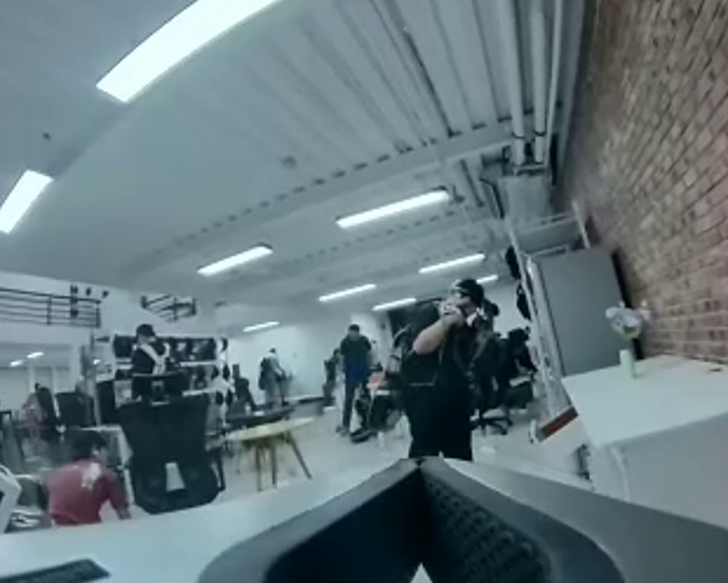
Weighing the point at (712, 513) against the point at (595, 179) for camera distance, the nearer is the point at (712, 513).
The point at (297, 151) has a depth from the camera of 290 centimeters.
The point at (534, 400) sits 378 centimeters from the camera.
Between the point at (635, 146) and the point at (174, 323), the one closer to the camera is the point at (635, 146).
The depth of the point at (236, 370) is 446 centimeters.
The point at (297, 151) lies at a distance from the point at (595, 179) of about 233 centimeters.
